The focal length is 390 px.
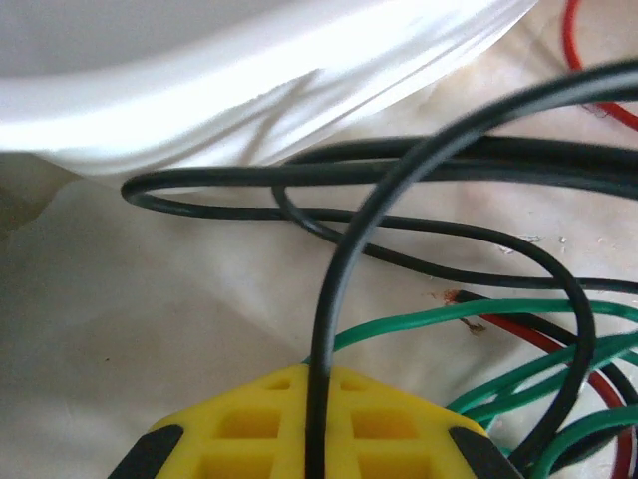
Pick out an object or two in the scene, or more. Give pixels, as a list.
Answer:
- black cable (337,269)

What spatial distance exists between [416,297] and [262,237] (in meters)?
0.043

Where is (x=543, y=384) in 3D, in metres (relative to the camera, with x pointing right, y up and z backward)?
(0.052, -0.032, -0.086)

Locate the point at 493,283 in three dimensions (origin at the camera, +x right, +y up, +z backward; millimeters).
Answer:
(47, -11, -100)

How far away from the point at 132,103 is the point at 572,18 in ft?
0.452

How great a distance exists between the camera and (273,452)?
0.192 feet

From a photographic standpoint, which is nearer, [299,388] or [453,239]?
[299,388]

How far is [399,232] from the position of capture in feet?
0.340

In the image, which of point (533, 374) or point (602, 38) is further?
point (602, 38)

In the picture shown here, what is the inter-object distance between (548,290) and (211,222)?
0.296ft

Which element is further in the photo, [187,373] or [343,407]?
[187,373]

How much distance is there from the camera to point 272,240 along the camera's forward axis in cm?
10.1

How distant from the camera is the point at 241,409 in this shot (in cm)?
7.2

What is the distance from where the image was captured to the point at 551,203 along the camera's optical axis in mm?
108

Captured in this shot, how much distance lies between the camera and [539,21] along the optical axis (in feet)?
0.384

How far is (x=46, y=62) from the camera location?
102 mm

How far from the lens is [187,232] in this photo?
0.100 meters

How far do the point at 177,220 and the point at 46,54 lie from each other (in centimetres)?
5.7
